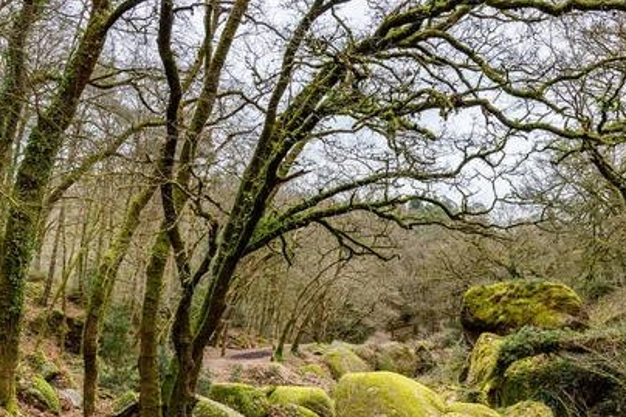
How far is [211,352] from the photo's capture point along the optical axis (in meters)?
24.8

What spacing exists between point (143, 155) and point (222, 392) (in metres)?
5.65

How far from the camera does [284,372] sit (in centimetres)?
1833

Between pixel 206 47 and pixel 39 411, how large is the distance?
244 inches

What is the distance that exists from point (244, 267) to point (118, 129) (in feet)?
33.4

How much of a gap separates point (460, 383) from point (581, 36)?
14082mm

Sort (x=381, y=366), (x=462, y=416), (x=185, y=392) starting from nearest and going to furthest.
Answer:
(x=185, y=392) → (x=462, y=416) → (x=381, y=366)

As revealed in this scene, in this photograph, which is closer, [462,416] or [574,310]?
[462,416]

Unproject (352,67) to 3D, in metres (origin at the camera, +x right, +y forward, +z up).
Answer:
(0.39, 5.23, 1.38)

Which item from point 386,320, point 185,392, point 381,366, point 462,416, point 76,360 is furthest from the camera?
point 386,320

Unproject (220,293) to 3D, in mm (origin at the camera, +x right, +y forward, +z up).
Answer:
(-1298, 7261, -1209)

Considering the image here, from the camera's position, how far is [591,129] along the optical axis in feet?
21.0

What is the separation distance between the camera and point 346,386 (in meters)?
13.5

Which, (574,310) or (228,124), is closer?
(228,124)

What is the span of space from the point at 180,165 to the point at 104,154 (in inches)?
45.5

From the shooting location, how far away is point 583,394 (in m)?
12.6

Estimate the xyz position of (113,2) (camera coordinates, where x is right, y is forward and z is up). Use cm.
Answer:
(-277, 748, 285)

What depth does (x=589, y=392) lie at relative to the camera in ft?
41.1

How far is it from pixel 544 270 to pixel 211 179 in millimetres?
19093

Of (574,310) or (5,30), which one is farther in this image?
(574,310)

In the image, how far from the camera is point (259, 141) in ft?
22.7

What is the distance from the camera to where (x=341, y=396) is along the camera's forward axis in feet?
43.9

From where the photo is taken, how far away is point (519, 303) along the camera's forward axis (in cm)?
1666
